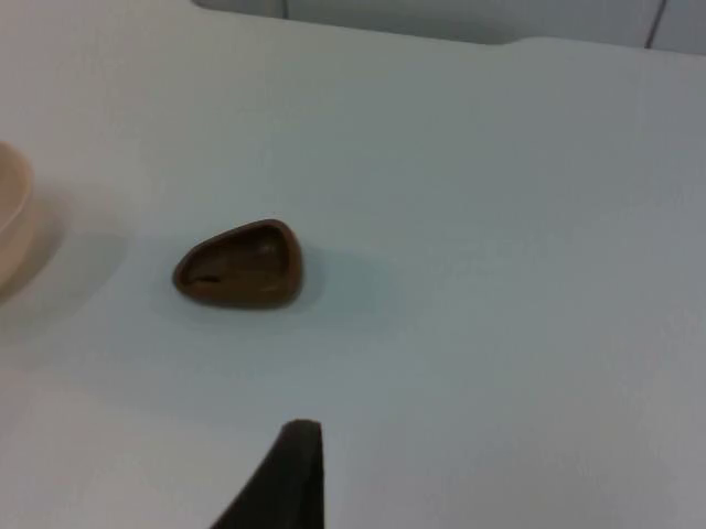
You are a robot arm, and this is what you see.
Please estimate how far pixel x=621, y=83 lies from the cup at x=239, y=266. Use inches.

approximately 16.4 in

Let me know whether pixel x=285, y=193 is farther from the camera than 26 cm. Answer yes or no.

yes

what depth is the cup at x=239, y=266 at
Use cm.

approximately 50.6 cm

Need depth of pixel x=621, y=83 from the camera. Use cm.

approximately 65.5 cm

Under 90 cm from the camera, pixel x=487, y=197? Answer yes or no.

yes

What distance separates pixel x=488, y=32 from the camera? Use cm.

approximately 72.8 cm

